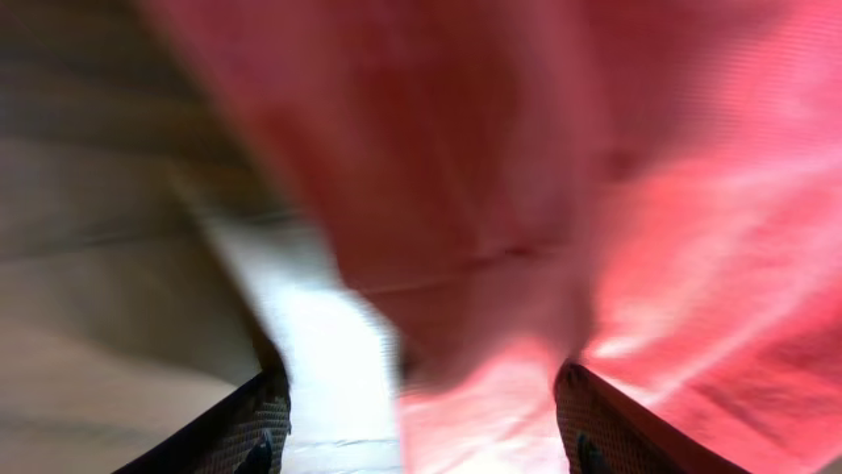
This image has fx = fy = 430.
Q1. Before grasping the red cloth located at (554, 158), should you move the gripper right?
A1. yep

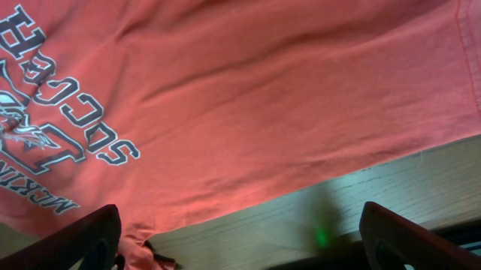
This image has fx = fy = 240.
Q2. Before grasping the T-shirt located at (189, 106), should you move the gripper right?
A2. nope

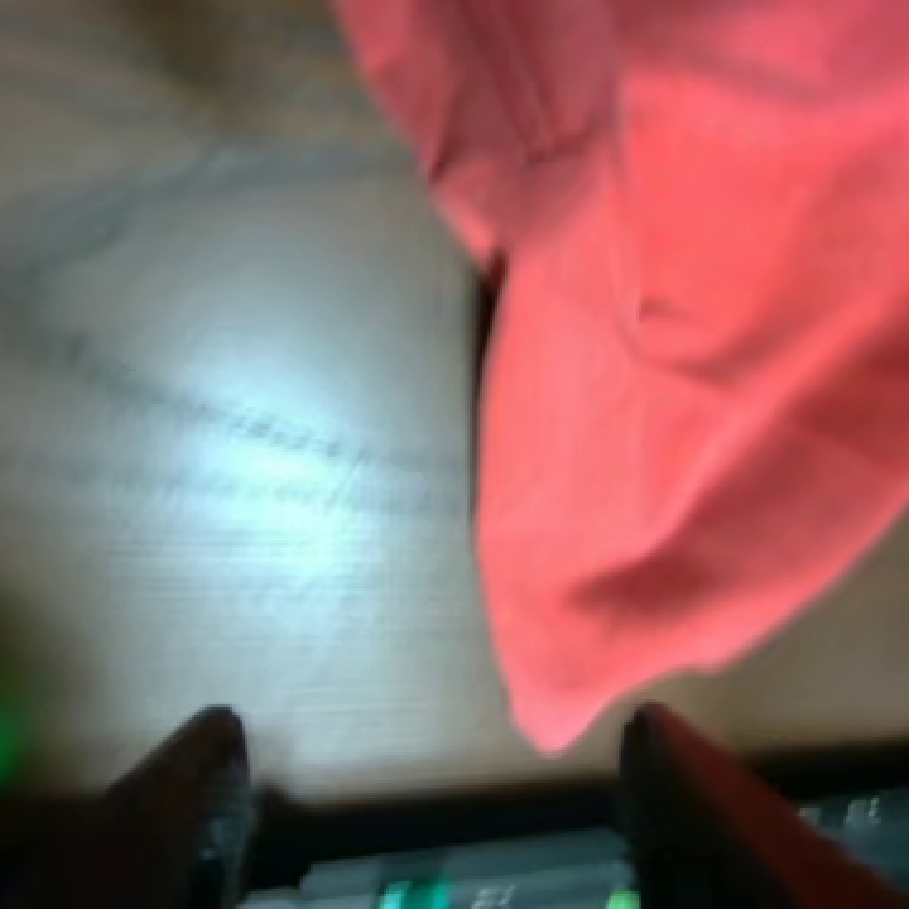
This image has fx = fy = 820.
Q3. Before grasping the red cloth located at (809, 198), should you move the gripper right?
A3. yep

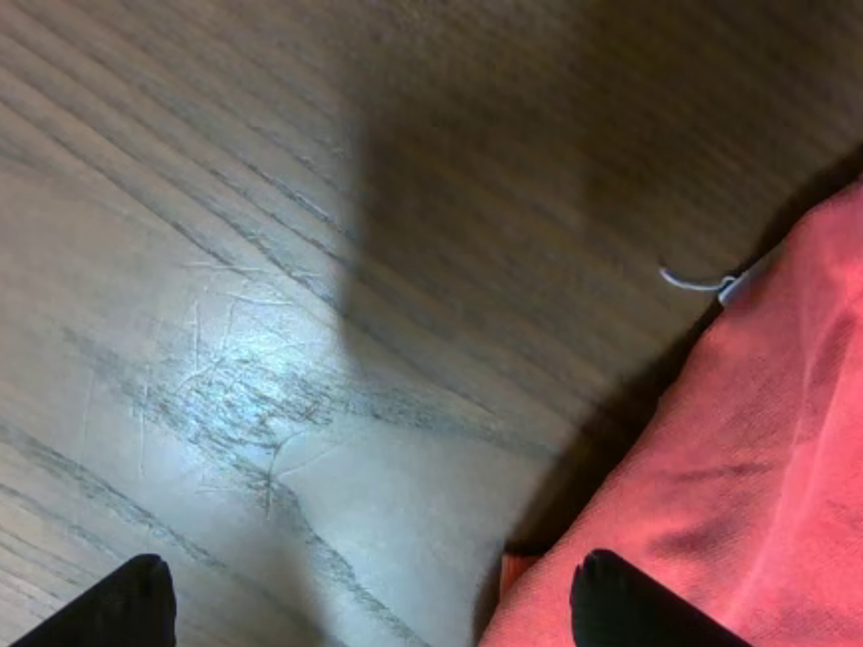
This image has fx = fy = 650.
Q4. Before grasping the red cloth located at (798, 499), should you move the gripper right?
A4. yep

